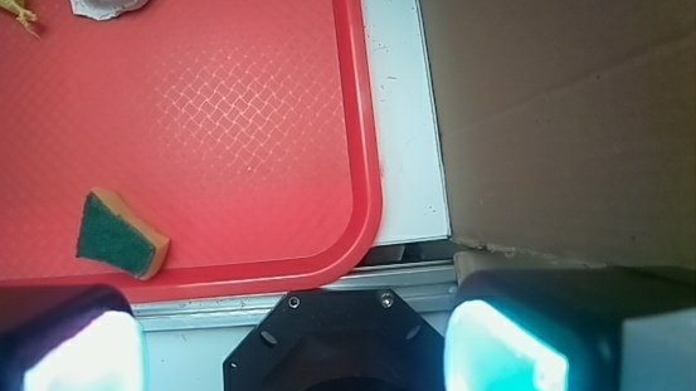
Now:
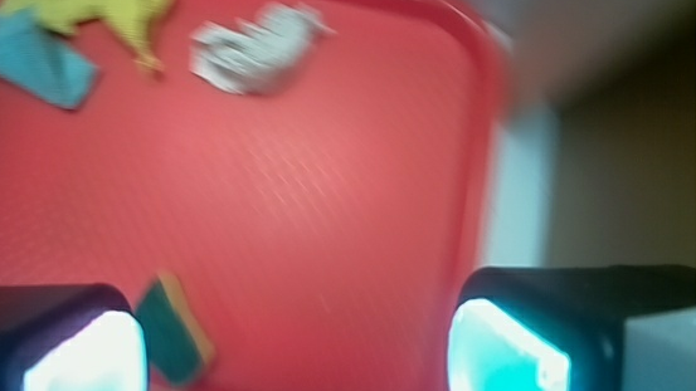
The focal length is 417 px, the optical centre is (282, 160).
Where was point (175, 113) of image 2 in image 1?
[67, 55]
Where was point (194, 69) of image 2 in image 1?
[69, 11]
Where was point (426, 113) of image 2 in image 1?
out of view
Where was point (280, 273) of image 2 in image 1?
[203, 158]
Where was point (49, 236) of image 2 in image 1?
out of view
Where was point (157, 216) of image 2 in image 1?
[82, 149]
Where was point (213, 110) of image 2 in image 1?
[99, 39]
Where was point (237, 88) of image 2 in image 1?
[111, 13]
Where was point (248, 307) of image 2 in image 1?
[186, 197]
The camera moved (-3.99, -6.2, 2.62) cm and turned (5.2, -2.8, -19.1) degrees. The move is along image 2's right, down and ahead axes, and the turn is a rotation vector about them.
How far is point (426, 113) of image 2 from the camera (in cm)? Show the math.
Same point in image 1: out of view, so can't triangulate
Depth by eye ≈ 27.7 cm
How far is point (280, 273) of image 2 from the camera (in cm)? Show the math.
Same point in image 1: (203, 158)
Lens distortion: small
Corrected for the turn = (203, 158) rotated by (-5.2, 2.8, 19.1) degrees = (222, 173)
Shift in y = 173 − 273 = -100 px
Pixels from centre = 173 − 160 = 13 px
Depth = (focal length × move down − pixels from centre × move ahead) / shift = (417 × (-6.2) − 13 × 2.62) / (-100) = (-2585.4 − 34.06) / (-100) = -2619.46 / (-100) = 26.2 cm
